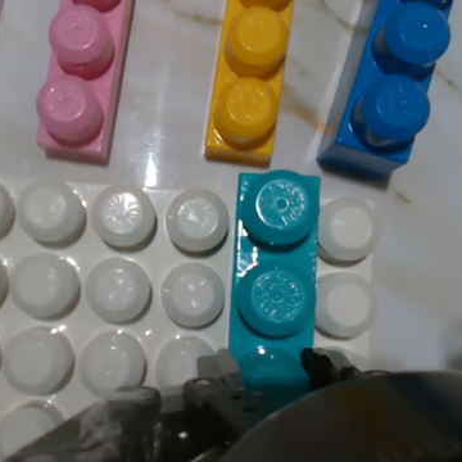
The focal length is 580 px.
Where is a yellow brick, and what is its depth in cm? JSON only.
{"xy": [247, 90], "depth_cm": 24.8}
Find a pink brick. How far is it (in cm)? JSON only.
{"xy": [78, 95], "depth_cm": 25.0}
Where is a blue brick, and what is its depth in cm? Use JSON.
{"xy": [381, 108], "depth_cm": 22.7}
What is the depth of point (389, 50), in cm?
23.4
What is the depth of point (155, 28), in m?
0.29
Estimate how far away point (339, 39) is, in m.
0.29
